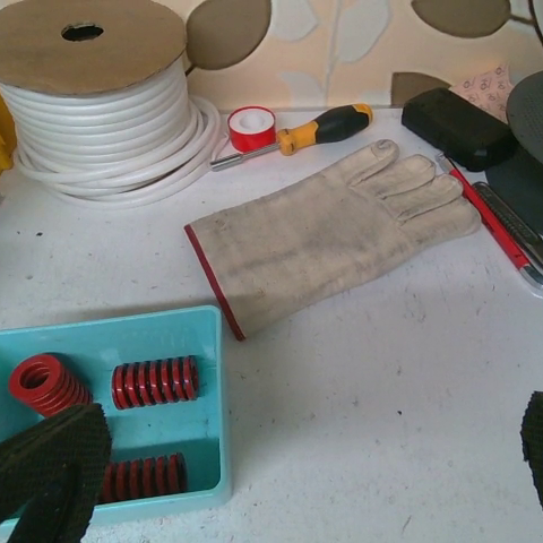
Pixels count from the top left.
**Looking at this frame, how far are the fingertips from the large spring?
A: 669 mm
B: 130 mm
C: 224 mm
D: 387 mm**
C: 224 mm

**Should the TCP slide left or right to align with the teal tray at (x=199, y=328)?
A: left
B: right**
A: left

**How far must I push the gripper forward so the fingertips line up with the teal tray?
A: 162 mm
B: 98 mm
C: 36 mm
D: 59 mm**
A: 162 mm

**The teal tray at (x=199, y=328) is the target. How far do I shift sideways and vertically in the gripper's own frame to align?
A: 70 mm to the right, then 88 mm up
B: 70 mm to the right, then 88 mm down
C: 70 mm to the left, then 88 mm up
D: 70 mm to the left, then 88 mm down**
D: 70 mm to the left, then 88 mm down

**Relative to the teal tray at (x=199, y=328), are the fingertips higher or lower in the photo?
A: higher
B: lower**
B: lower

